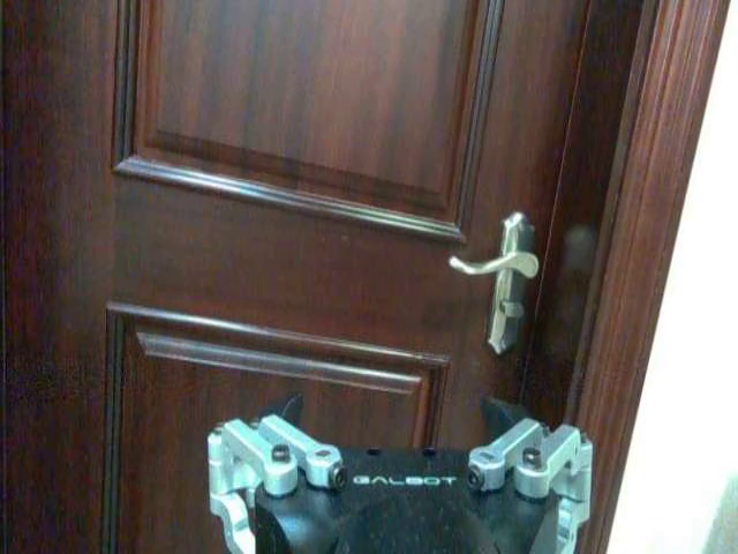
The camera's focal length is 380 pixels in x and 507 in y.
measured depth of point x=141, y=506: 21.6 in.
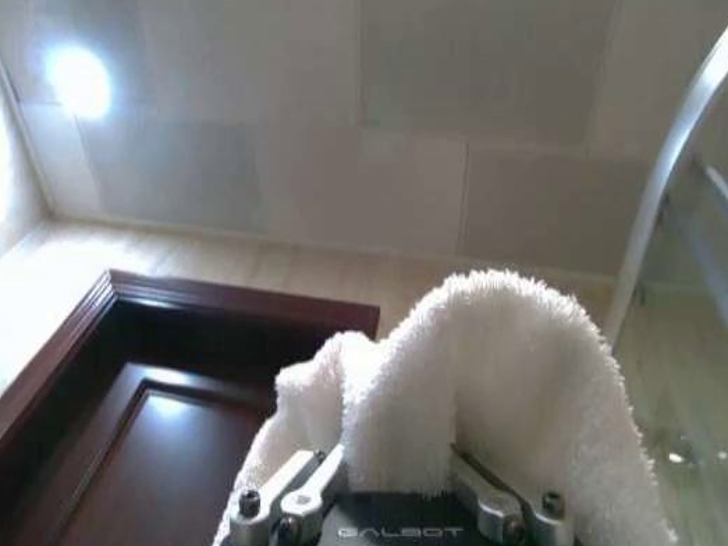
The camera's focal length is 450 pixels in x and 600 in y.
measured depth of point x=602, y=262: 54.0 in.
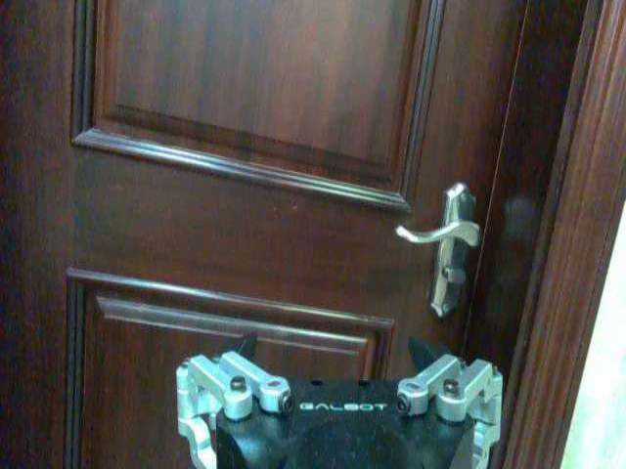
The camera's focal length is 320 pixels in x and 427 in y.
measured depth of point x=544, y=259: 15.5 in.
